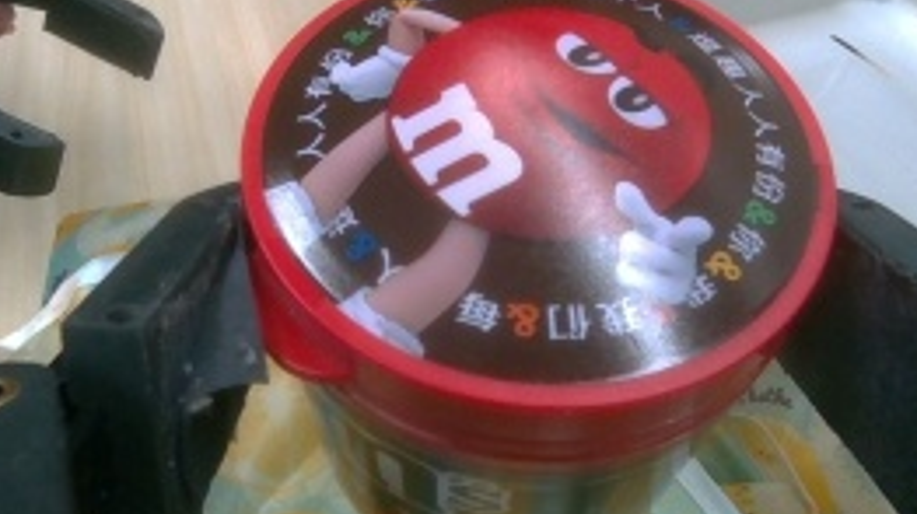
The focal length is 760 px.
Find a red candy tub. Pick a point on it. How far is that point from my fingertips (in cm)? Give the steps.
Where the fingertips would meet: at (510, 232), depth ≈ 11.2 cm
Red candy tub: at (540, 201), depth ≈ 8.0 cm
Ahead = object depth − fingertip depth = 8.0 − 11.2 = -3.2 cm
Right of the fingertips ≈ 0.1 cm
Down from the fingertips ≈ -0.6 cm
Total distance = √(ahead² + right² + down²) = √((-3.2)² + 0.1² + (-0.6)²) = 3.3 cm
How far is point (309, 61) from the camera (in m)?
0.093
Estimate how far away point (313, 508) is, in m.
0.203
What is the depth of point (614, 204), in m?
0.080
